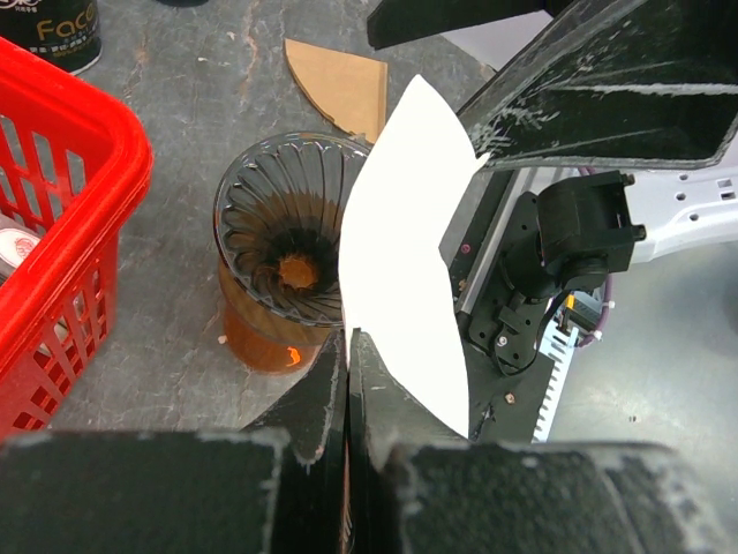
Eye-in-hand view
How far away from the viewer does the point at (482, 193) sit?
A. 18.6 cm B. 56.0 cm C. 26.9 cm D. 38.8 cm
B

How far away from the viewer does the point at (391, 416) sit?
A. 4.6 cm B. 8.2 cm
B

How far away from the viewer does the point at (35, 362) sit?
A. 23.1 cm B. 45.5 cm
A

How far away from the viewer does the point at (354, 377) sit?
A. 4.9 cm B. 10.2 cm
B

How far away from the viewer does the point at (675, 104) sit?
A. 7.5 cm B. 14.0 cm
B

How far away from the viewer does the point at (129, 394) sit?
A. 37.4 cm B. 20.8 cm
A

